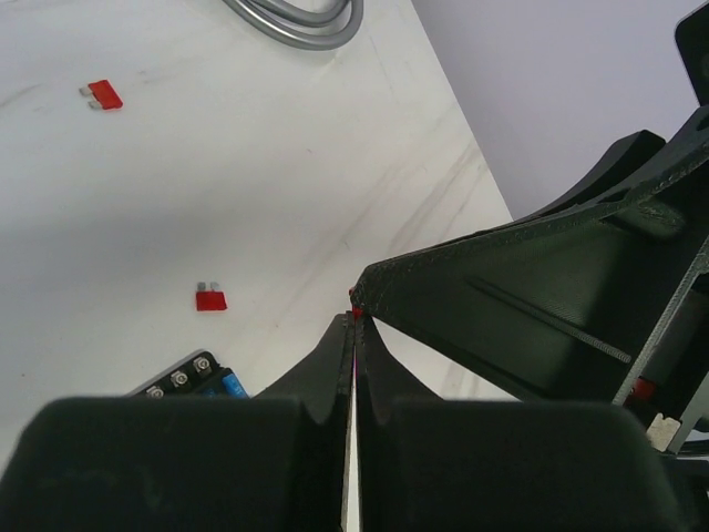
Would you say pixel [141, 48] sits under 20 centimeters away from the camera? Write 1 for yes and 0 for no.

0

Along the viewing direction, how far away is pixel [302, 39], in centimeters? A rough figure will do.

42 centimeters.

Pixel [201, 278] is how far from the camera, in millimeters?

279 millimeters.

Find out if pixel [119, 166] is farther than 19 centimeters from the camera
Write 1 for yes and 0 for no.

1

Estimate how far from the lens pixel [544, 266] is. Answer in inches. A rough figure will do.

5 inches.

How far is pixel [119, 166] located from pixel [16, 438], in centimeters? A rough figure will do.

16 centimeters.

